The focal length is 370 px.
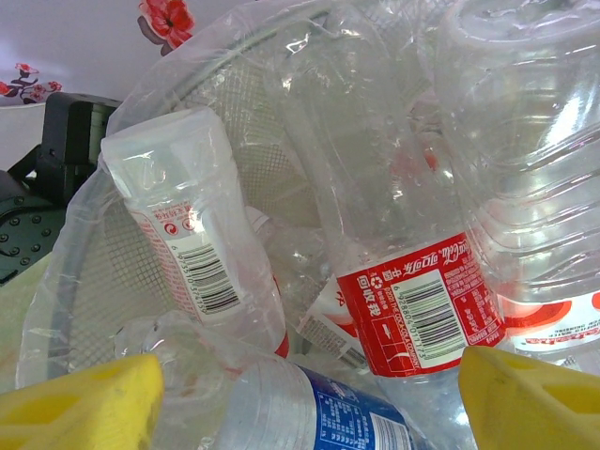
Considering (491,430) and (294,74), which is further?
(294,74)

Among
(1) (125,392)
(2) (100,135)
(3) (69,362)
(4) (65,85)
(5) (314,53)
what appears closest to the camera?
(1) (125,392)

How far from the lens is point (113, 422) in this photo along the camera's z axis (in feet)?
0.237

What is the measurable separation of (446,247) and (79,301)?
15.3 cm

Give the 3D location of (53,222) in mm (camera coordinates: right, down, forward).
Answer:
(-187, -2, 277)

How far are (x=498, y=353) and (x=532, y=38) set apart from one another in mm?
132

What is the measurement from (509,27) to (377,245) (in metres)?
0.106

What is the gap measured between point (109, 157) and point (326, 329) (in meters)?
0.147

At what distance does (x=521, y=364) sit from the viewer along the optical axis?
77 mm

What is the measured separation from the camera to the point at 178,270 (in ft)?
0.552

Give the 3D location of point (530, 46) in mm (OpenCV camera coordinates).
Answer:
(94, -73, 147)

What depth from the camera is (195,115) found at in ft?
0.500

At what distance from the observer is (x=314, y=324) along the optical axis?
222 mm

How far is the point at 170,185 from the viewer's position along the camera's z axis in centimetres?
14.9

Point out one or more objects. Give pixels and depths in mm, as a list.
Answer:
- bin [103,280]: 168 mm

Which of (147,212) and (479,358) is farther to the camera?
(147,212)

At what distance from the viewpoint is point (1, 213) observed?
0.830 feet

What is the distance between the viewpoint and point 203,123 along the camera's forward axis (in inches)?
5.95
